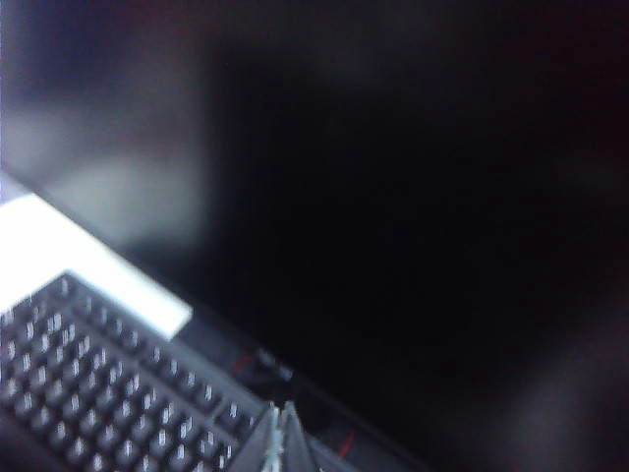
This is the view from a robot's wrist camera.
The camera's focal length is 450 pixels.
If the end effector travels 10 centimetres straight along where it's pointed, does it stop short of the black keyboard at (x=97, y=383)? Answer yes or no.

yes

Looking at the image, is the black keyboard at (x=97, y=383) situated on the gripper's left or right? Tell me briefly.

Looks like left.

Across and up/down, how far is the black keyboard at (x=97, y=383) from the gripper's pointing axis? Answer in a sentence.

Move the gripper 17.0 centimetres left and 20.3 centimetres down.

